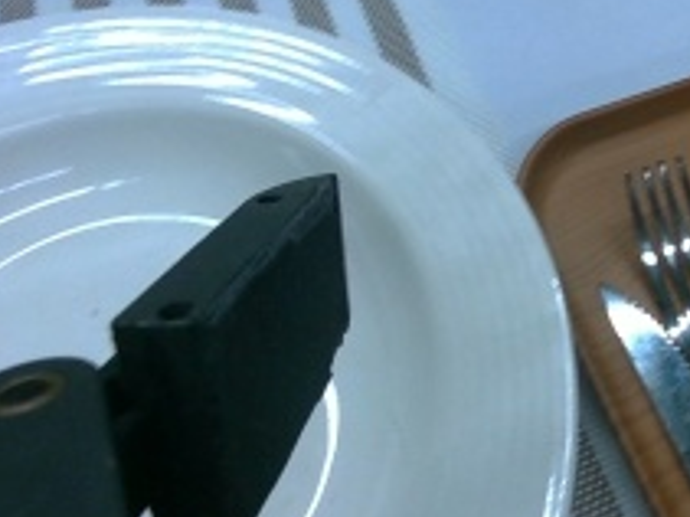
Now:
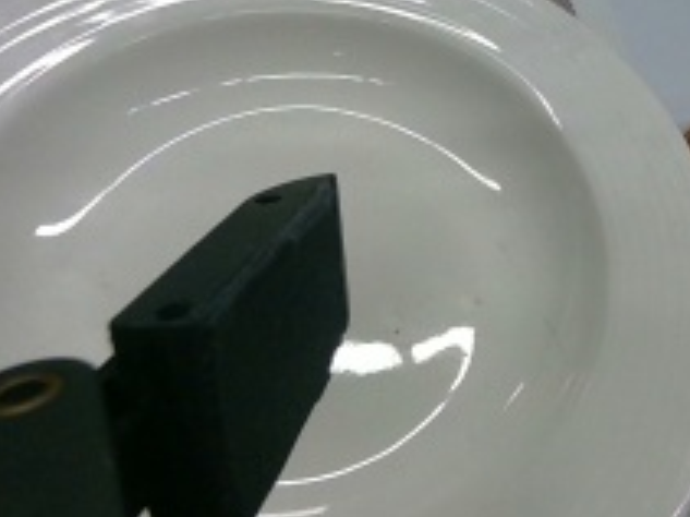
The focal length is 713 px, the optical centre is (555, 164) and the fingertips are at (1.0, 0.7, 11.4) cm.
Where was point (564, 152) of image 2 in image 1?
[380, 215]
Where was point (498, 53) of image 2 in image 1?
[301, 119]
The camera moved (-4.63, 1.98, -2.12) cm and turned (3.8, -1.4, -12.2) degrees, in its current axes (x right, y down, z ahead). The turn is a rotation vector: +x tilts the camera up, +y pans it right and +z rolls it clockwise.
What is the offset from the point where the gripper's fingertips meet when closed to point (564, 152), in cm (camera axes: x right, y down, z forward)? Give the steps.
Match in image 1: (380, 215)
Lens distortion: small
Without the rotation = (380, 215) rotated by (-3.8, 1.4, 12.2) degrees = (386, 226)
Parallax in x = 386 - 564 = -178 px
Pixels from centre = 386 - 555 = -169 px
Depth = (focal length · move right - pixels from centre · move ahead) / parallax = (713 · (-4.63) - (-169) · (-2.12)) / (-178) = (-3301.19 - 358.28) / (-178) = -3659.47 / (-178) = 20.6 cm
Right of the camera = (x - centre x) · depth / focal length = (564 - 555) · 20.6 / 713 = 0.3 cm
Down from the camera = (y - centre y) · depth / focal length = (152 - 164) · 20.6 / 713 = -0.3 cm
Offset = (right, down, depth) - fingertips = (0.3, -0.3, 20.6) - (1.0, 0.7, 11.4) = (-0.7, -1.0, 9.2) cm
If I closed now, would that point be between the fingertips? no
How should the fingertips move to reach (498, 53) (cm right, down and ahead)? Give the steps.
Match in image 1: (301, 119)
Lens distortion: small
Without the rotation = (301, 119) rotated by (-3.8, 1.4, 12.2) degrees = (331, 116)
Parallax in x = 331 - 498 = -167 px
Pixels from centre = 331 - 555 = -224 px
Depth = (focal length · move right - pixels from centre · move ahead) / parallax = (713 · (-4.63) - (-224) · (-2.12)) / (-167) = (-3301.19 - 474.88) / (-167) = -3776.07 / (-167) = 22.6 cm
Right of the camera = (x - centre x) · depth / focal length = (498 - 555) · 22.6 / 713 = -1.8 cm
Down from the camera = (y - centre y) · depth / focal length = (53 - 164) · 22.6 / 713 = -3.5 cm
Offset = (right, down, depth) - fingertips = (-1.8, -3.5, 22.6) - (1.0, 0.7, 11.4) = (-2.8, -4.2, 11.2) cm
If I closed now, would that point be between the fingertips? no
